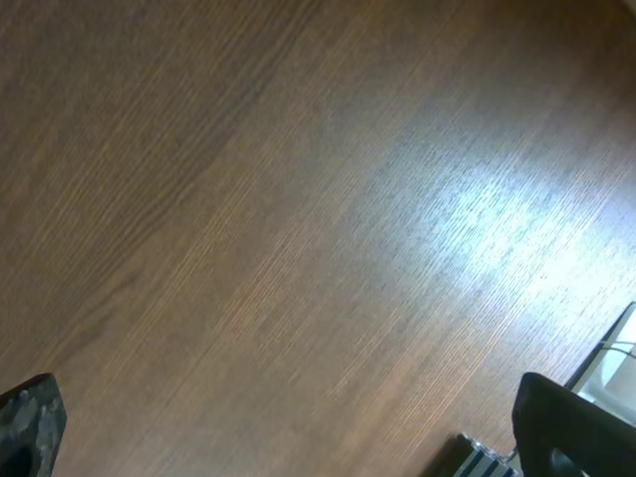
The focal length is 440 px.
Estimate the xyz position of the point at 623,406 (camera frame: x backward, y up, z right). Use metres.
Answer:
(-0.440, -0.164, 0.298)

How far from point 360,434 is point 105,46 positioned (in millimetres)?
359

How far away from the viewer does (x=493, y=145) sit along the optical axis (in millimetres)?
348

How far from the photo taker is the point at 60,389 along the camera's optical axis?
1.017ft

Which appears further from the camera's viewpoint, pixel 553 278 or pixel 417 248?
pixel 553 278

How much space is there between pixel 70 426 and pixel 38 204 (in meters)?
0.171

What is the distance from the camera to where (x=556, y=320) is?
1.314 ft

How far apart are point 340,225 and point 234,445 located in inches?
7.90

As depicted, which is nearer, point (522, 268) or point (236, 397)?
point (236, 397)

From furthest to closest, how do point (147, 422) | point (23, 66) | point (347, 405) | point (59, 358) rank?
point (347, 405)
point (147, 422)
point (59, 358)
point (23, 66)

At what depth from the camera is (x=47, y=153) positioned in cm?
27.4

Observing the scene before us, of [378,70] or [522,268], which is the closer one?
[378,70]

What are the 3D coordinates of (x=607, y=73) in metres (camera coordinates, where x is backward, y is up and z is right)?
(-0.357, 0.132, 0.230)

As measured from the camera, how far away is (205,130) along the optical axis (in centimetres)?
29.5

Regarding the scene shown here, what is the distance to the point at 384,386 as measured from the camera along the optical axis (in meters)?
0.374

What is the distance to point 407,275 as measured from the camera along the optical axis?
0.356m

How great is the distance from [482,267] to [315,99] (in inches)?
7.68

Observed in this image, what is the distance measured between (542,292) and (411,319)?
123 mm

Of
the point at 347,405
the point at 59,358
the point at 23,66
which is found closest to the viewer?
the point at 23,66

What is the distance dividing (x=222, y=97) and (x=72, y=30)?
0.101 metres

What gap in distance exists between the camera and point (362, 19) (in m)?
0.304

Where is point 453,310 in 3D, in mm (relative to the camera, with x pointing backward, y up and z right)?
(-373, -60, 113)

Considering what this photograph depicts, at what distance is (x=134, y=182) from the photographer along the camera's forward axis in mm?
291
